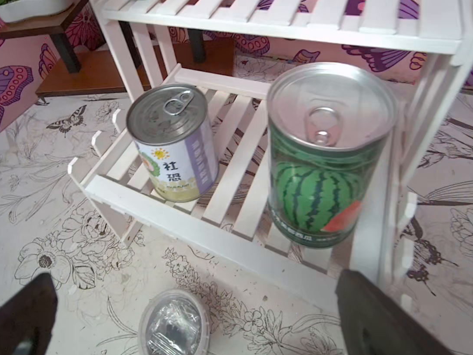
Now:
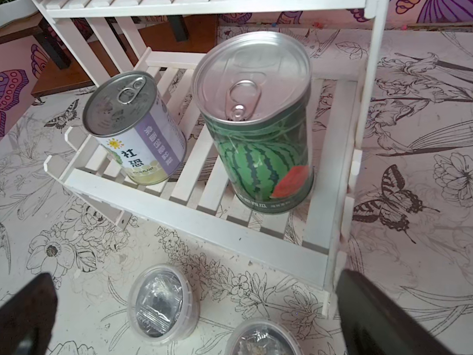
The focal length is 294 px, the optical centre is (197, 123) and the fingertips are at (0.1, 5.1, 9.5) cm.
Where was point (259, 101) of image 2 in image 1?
[343, 130]
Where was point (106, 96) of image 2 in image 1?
[151, 104]
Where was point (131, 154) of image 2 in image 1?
[172, 167]
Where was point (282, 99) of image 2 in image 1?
[367, 131]
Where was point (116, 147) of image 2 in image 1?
[160, 157]
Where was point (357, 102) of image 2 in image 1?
[398, 146]
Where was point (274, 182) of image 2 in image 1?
[332, 214]
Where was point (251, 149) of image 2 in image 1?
[326, 177]
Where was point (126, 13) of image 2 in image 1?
[193, 25]
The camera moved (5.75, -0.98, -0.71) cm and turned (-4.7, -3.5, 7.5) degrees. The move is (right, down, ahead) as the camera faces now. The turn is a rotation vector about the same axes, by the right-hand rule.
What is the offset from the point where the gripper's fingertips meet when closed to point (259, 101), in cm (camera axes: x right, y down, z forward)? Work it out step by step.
Same point in image 1: (343, 130)
Lens distortion: small
Corrected for the turn = (343, 130) rotated by (4.7, 3.5, -7.5) degrees = (365, 85)
Parallax in x = 365 - 259 = 106 px
Pixels from centre = 365 - 197 = 168 px
Depth = (focal length * move right - pixels from centre * move ahead) / parallax = (294 * 5.75 - 168 * (-0.71)) / 106 = (1690.5 - (-119.28)) / 106 = 1809.78 / 106 = 17.1 cm
Right of the camera = (x - centre x) * depth / focal length = (259 - 197) * 17.1 / 294 = 3.6 cm
Down from the camera = (y - centre y) * depth / focal length = (101 - 123) * 17.1 / 294 = -1.3 cm
From the fingertips = (right, down, depth) - fingertips = (3.6, -1.3, 17.1) - (0.1, 5.1, 9.5) = (3.5, -6.4, 7.6) cm
Is that point where the fingertips would close? no
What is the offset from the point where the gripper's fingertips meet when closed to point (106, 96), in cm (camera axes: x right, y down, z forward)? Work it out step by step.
Same point in image 1: (151, 104)
Lens distortion: small
Corrected for the turn = (151, 104) rotated by (4.7, 3.5, -7.5) degrees = (165, 85)
Parallax in x = 165 - 106 = 59 px
Pixels from centre = 165 - 197 = -32 px
Depth = (focal length * move right - pixels from centre * move ahead) / parallax = (294 * 5.75 - (-32) * (-0.71)) / 59 = (1690.5 - 22.72) / 59 = 1667.78 / 59 = 28.3 cm
Right of the camera ~ -8.8 cm
Down from the camera ~ -2.4 cm
From the fingertips = (right, down, depth) - fingertips = (-8.8, -2.4, 28.3) - (0.1, 5.1, 9.5) = (-8.9, -7.5, 18.8) cm
Is that point where the fingertips would close? no
